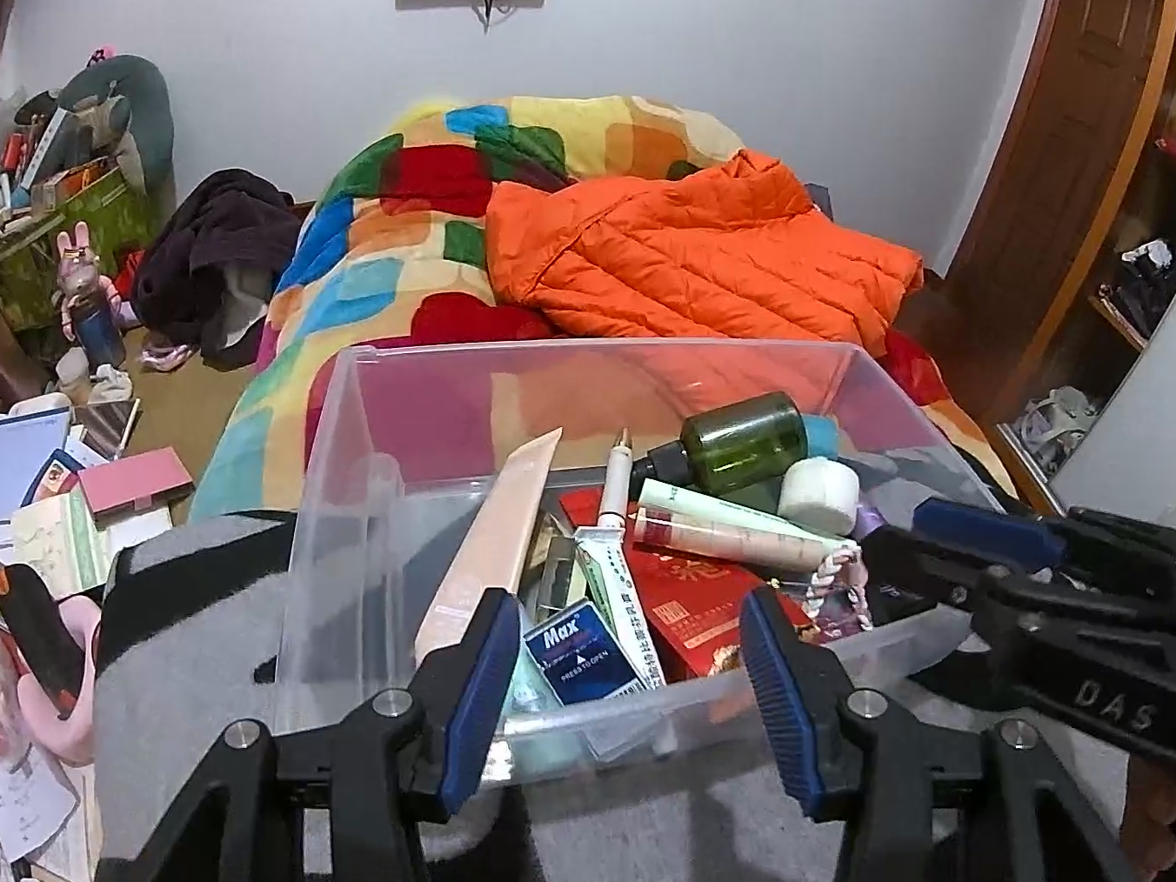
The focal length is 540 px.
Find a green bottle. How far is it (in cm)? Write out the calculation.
Location: (741, 444)
Opposite edges: (703, 413), (728, 492)
Apparent size = sqrt((728 - 703)^2 + (492 - 413)^2) = 83 px
Actual size: about 3.9 cm
Distance = focal length * actual size / apparent size = 540 * 3.9 / 83 = 25.4 cm
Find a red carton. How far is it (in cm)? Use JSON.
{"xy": [702, 600], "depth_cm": 19.8}
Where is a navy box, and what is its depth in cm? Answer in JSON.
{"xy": [582, 658], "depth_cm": 16.7}
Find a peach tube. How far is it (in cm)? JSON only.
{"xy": [493, 548], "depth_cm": 20.1}
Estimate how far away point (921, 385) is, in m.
0.633
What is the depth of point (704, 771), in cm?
16.8
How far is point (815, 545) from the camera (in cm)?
22.3
